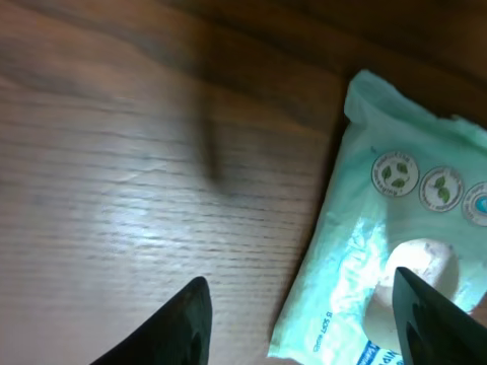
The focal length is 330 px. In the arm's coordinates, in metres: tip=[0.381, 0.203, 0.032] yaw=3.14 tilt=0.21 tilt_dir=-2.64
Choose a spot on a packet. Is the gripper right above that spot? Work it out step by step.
Packet: pixel (439, 193)
Where the gripper would land: (274, 236)
Offset right in the picture ≈ 0.058 m
Offset up in the picture ≈ 0.022 m
Picture right, in the arm's axes = (cos(yaw), sin(yaw)) = (cos(3.14), sin(3.14)) = (-1.000, 0.002)
Picture up, in the arm's axes = (-sin(yaw), cos(yaw)) = (-0.002, -1.000)
Move = offset right × picture right + offset up × picture up = 0.058 × (-1.000, 0.002) + 0.022 × (-0.002, -1.000) = (-0.058, -0.022) m
Goal = tip + move = (0.381, 0.203) + (-0.058, -0.022) = (0.323, 0.181) m
Distance to move = √((-0.058)² + (-0.022)²) = 0.062 m
Lined up (within 0.02 m)? 0.062 ≥ 0.02, so no
